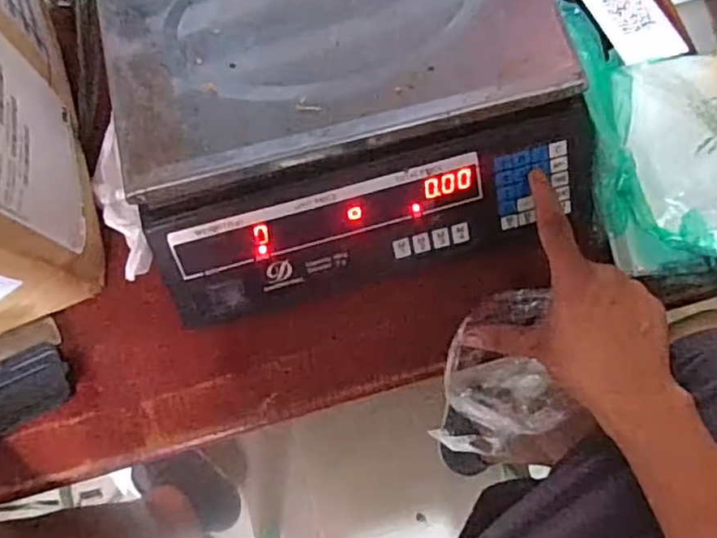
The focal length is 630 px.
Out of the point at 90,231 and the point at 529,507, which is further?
the point at 90,231

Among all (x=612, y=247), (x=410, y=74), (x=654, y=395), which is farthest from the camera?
(x=612, y=247)

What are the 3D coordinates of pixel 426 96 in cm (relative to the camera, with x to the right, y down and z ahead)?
(4.9, -12.6, 44.4)

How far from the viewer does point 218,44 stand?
0.462m

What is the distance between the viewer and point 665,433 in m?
0.388

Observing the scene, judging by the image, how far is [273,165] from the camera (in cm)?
45.2

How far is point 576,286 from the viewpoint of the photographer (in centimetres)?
43.2

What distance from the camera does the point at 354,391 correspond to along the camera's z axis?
20.54 inches

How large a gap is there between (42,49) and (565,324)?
463 mm

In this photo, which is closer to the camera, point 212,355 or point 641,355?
point 641,355

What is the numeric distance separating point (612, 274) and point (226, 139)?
28.8 centimetres

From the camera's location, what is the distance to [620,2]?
0.551 metres

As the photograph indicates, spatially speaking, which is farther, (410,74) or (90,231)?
(90,231)

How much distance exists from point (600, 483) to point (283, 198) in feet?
0.940

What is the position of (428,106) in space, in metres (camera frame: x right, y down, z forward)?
(0.051, -0.118, 0.443)

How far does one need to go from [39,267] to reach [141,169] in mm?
111

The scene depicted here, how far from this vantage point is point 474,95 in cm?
44.4

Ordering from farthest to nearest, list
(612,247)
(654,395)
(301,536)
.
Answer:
1. (301,536)
2. (612,247)
3. (654,395)

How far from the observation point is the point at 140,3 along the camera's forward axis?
0.469m

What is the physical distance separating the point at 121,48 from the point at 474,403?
0.373 metres

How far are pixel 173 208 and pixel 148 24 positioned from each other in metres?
0.144

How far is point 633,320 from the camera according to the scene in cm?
41.6

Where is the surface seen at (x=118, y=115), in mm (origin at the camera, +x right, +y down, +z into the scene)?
(-176, -114, 453)
